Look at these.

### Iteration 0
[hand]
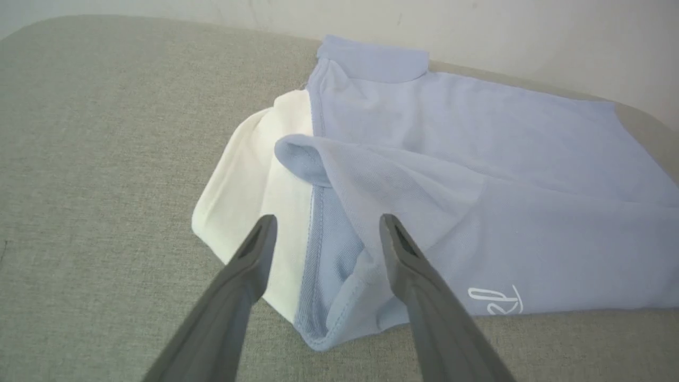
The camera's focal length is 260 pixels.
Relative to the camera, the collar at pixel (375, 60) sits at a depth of 12.5 inches.
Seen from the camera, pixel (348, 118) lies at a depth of 9.4 inches.
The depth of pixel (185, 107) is 9.3 inches.
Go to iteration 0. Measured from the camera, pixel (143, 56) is 11.1 inches away.

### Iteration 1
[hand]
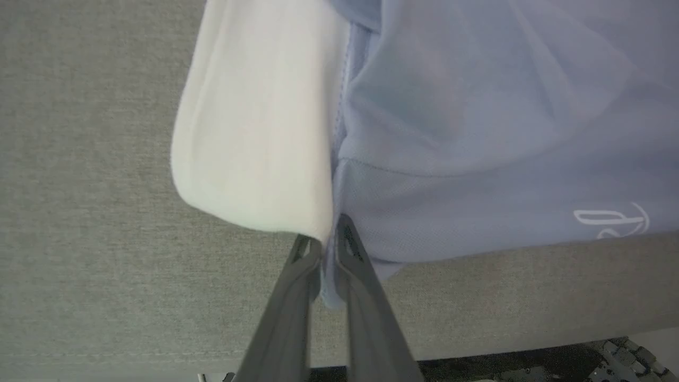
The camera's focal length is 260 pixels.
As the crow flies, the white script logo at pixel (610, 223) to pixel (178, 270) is 8.8 inches.
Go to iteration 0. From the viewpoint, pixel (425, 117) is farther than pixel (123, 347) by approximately 5.2 inches.
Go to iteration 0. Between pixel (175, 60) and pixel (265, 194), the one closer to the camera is pixel (265, 194).
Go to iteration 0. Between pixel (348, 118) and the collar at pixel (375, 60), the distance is 4.9 inches.
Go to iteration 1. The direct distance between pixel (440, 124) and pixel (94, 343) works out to 7.7 inches.
